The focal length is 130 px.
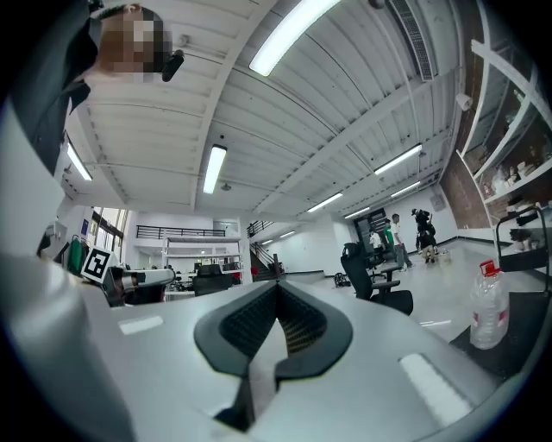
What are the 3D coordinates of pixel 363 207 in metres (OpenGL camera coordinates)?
(3.491, 0.492, -4.908)

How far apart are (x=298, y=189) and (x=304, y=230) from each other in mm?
2868

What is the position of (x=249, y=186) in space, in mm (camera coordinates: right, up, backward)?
(-729, 798, -3017)

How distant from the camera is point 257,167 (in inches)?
98.22

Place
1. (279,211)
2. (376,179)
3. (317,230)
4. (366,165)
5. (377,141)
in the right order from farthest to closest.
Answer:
(317,230), (279,211), (376,179), (366,165), (377,141)

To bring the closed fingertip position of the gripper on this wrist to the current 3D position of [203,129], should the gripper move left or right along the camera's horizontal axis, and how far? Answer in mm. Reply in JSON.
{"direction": "left", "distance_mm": 981}

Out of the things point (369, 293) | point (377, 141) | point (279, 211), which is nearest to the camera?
point (369, 293)

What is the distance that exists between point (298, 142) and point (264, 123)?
2.314 feet

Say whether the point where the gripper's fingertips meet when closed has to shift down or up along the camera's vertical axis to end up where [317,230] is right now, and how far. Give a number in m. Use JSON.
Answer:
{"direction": "down", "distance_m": 0.410}

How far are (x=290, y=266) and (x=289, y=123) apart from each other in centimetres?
591.6

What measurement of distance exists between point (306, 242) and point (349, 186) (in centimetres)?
312.6

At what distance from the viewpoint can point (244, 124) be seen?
61.93 inches

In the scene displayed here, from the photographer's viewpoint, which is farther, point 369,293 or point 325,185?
point 325,185

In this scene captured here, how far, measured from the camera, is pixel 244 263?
142.45 inches

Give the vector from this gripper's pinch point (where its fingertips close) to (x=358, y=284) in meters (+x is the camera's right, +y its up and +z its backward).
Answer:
(0.773, -0.586, -0.982)

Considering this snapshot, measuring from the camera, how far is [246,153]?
2086 millimetres

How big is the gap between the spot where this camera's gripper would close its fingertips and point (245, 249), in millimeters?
3935

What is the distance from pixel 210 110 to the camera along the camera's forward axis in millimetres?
1133

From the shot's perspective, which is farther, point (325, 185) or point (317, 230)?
point (317, 230)

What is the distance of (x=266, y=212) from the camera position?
4.722 meters

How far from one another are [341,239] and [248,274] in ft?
12.240

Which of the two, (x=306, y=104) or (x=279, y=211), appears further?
(x=279, y=211)

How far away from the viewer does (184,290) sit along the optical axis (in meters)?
2.265

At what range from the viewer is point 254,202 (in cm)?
387.3

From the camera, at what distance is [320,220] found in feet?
17.771

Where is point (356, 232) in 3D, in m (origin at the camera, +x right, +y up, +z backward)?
(3.543, -0.617, -5.521)

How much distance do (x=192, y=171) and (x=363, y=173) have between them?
13.519ft
